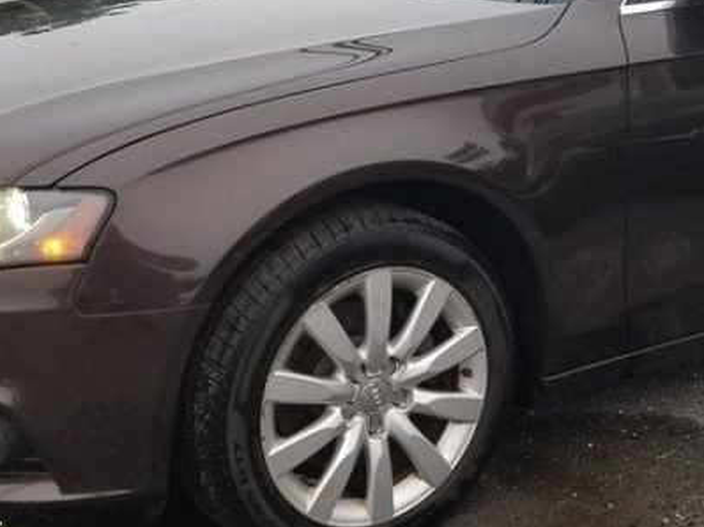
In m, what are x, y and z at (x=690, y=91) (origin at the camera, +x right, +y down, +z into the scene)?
(0.74, -0.38, 2.93)

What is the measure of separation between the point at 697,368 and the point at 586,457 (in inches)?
26.2

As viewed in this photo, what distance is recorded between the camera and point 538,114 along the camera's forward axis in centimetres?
274

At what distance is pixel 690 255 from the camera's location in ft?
9.91

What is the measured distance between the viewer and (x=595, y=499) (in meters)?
2.95

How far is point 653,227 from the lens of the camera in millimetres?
2935

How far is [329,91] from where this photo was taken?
2.53 meters

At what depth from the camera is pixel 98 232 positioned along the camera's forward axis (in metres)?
2.31

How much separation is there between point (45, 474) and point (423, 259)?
0.80 metres

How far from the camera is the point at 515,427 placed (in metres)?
3.38

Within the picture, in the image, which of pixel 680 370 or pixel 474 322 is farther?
pixel 680 370

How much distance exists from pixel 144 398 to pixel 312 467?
0.40 meters

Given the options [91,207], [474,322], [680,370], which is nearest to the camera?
[91,207]

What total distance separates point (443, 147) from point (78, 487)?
91cm

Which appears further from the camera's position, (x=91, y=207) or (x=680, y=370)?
(x=680, y=370)

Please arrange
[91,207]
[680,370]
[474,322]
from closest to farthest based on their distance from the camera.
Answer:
[91,207] < [474,322] < [680,370]

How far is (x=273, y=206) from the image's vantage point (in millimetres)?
2422

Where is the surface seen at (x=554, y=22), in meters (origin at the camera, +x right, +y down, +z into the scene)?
(0.43, -0.51, 2.84)

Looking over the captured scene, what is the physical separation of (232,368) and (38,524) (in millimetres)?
734

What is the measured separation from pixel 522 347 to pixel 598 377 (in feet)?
0.68

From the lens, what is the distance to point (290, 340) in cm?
251

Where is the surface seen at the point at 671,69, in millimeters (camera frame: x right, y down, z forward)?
(692, -421, 2903)
